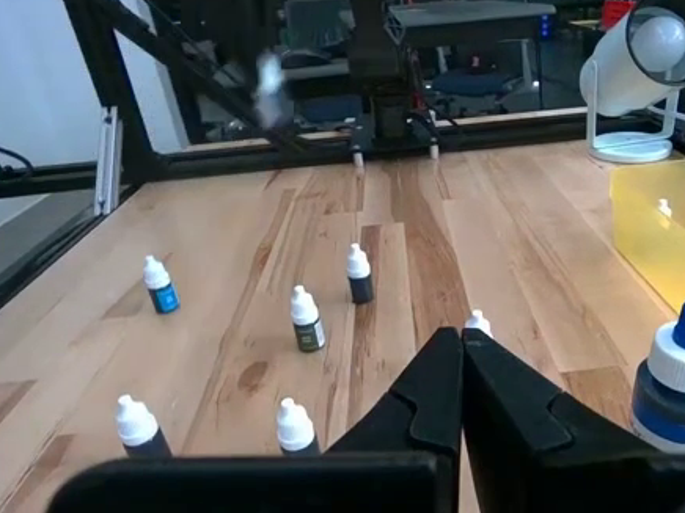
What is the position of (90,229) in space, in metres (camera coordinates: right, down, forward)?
(-0.293, -0.031, 0.644)

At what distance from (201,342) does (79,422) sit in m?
0.091

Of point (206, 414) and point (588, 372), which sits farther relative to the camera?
point (206, 414)

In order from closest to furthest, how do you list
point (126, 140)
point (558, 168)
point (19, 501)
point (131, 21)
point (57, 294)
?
point (19, 501) < point (57, 294) < point (558, 168) < point (131, 21) < point (126, 140)

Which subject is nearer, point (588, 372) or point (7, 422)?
point (588, 372)

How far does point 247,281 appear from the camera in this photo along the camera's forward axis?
47.0 centimetres

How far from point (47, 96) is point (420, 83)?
224.9 cm

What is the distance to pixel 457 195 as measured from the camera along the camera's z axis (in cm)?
57.3

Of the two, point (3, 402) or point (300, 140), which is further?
point (300, 140)

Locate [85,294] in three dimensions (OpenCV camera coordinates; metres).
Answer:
(-0.230, 0.034, 0.495)

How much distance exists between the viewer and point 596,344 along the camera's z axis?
31.8 cm

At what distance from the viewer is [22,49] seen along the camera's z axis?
233.0 cm

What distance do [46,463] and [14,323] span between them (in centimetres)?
19.3

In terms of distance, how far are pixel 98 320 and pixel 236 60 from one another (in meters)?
0.248

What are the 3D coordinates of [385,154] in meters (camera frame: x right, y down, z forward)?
(0.064, -0.144, 0.723)

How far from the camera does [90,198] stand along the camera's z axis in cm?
75.3

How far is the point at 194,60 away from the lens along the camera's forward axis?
2.372 feet

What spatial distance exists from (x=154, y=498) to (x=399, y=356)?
1.035 ft

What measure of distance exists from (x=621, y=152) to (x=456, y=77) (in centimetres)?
216.3

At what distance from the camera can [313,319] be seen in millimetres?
355

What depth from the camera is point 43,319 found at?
465mm

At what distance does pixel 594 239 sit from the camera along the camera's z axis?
439 millimetres

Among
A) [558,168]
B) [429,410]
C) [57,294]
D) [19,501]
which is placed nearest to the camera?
[429,410]
